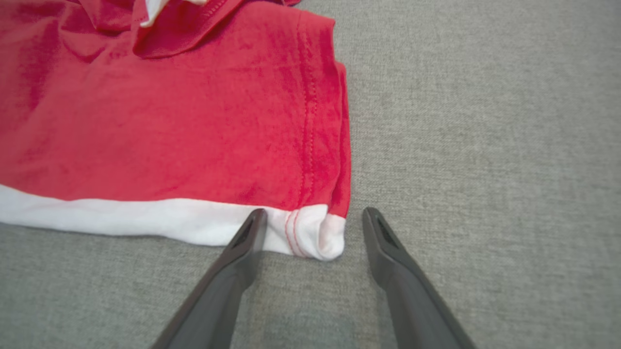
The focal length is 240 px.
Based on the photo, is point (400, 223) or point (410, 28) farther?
point (410, 28)

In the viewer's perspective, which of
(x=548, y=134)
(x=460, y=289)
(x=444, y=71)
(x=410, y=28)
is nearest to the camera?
(x=460, y=289)

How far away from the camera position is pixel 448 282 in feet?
0.259

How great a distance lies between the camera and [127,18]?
14.6 cm

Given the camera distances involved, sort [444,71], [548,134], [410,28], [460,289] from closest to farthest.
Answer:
[460,289] → [548,134] → [444,71] → [410,28]

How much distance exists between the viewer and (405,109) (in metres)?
0.113

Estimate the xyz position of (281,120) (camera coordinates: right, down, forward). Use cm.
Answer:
(-1.3, -2.6, 11.2)

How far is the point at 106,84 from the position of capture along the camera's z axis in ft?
0.408

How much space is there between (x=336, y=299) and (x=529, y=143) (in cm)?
10.6

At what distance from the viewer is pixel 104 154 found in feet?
0.361

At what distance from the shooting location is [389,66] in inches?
5.10

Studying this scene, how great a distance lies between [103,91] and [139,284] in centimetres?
10.1

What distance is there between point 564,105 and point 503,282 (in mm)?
99

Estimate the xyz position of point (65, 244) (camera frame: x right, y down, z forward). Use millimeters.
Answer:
(-104, 29, 98)

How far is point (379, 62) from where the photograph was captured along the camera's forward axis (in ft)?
0.431

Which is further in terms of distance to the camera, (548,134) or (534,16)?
(534,16)

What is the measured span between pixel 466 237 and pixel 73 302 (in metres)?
0.149

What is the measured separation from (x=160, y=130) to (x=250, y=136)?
0.145ft

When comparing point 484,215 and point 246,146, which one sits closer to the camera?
point 484,215

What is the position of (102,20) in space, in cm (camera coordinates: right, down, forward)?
(-13.0, -9.8, 14.3)

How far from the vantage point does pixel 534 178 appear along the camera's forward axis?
0.094 meters

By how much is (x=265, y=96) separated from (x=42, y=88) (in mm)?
139

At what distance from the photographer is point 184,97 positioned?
123 mm
